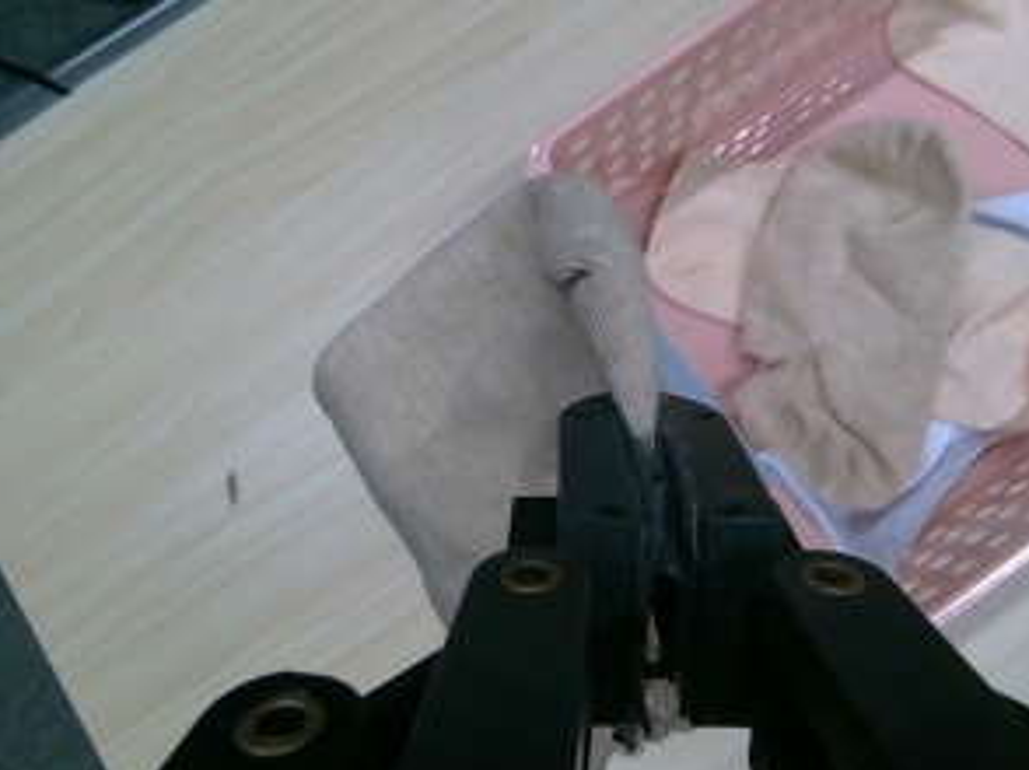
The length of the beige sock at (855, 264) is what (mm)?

~153 mm.

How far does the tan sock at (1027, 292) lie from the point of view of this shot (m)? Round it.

~0.31 m.

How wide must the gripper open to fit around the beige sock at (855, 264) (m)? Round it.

~0.08 m.

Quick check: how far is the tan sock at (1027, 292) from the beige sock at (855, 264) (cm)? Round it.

~7 cm.

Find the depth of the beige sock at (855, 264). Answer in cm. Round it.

~32 cm.

